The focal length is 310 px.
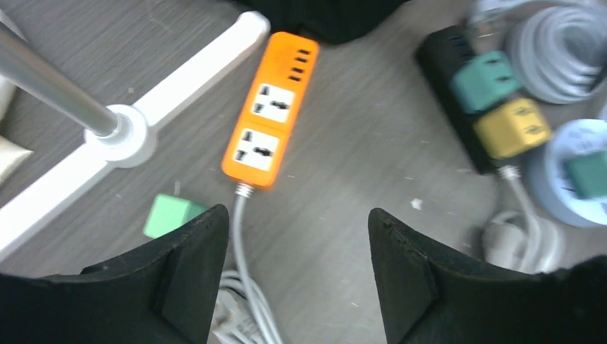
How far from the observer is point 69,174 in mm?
283

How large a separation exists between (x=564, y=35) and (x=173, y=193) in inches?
17.42

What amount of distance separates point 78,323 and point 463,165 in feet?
1.140

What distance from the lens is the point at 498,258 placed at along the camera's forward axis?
0.907 feet

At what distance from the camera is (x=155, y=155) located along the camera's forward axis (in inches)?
12.33

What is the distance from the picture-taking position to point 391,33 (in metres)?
0.360

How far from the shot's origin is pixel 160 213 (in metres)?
0.275

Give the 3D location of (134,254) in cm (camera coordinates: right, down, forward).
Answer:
(-4.7, 2.3, 8.7)

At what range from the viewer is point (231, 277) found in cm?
28.0

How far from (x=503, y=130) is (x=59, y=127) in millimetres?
425

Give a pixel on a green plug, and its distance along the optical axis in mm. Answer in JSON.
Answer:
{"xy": [169, 214], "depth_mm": 275}

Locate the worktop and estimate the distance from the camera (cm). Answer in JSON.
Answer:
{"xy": [357, 165], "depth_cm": 32.3}

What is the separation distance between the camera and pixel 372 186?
1.047 ft

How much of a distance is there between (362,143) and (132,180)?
0.235 meters

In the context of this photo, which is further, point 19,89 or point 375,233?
point 19,89

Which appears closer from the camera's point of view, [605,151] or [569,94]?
[605,151]

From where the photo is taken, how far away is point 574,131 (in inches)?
12.30

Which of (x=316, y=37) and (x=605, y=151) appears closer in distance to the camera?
(x=605, y=151)

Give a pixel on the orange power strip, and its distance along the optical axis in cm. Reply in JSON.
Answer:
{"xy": [271, 107], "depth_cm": 30.0}

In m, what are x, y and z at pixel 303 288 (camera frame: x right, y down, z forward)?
(0.000, 0.110, 0.294)
